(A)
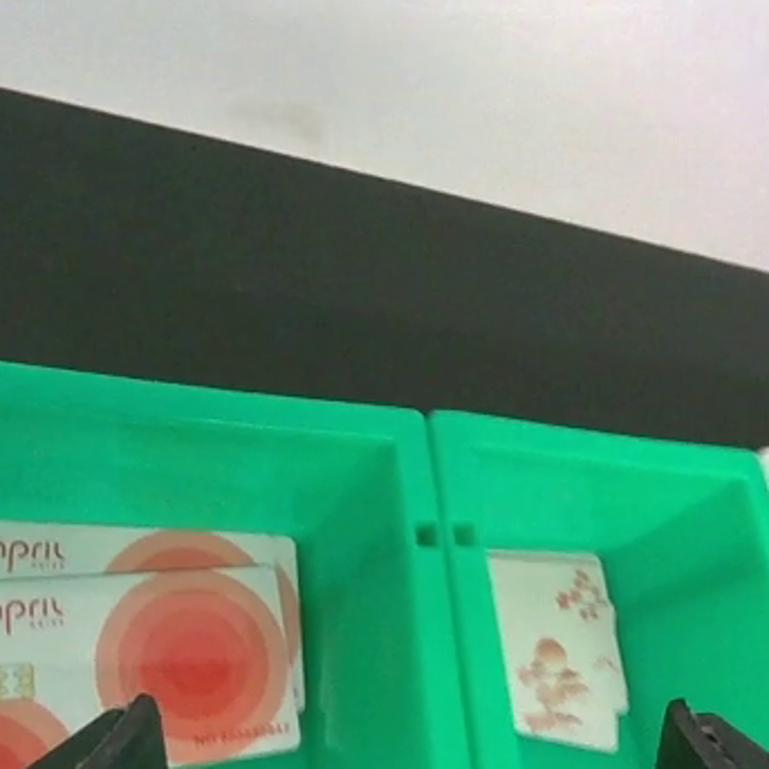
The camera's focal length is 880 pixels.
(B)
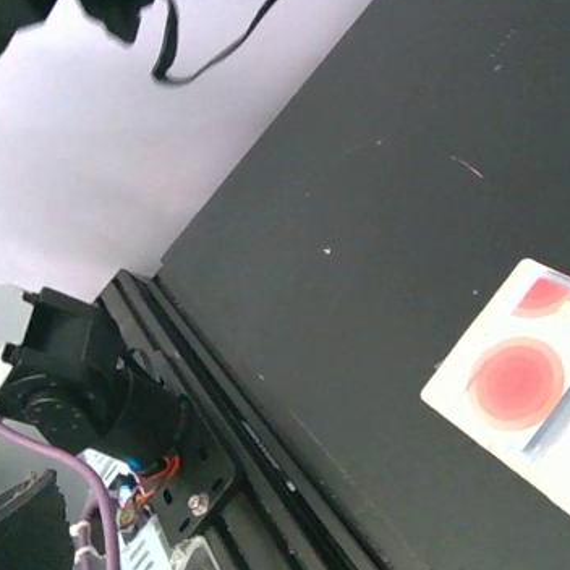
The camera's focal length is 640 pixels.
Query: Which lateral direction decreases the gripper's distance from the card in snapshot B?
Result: Right.
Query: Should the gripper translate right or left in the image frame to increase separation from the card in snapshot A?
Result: Right.
